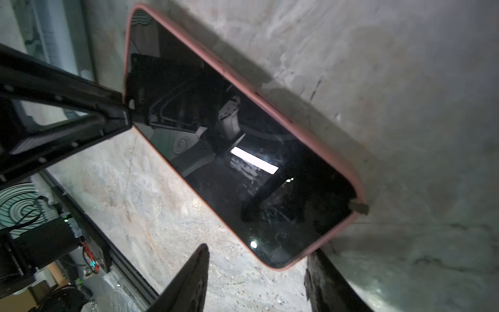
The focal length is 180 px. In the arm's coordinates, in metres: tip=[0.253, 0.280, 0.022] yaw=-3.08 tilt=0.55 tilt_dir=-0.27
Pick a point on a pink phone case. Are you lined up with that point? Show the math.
Pink phone case: pixel (238, 80)
Where the gripper would land: (260, 245)
Offset right in the image ≈ -0.012 m
Offset up in the image ≈ 0.082 m
Image right, in the arm's axes = (cos(yaw), sin(yaw)) = (cos(-3.08), sin(-3.08)) = (-0.998, -0.062)
Image up, in the arm's axes = (-sin(yaw), cos(yaw)) = (0.062, -0.998)
Move = offset right * image right + offset up * image up = -0.012 * (-0.998, -0.062) + 0.082 * (0.062, -0.998) = (0.017, -0.081) m
Goal = tip + move = (0.253, 0.280) + (0.017, -0.081) = (0.270, 0.199) m
Distance to move = sqrt(0.017^2 + (-0.081)^2) = 0.083 m
Lined up (within 0.02 m)? 0.083 >= 0.02, so no
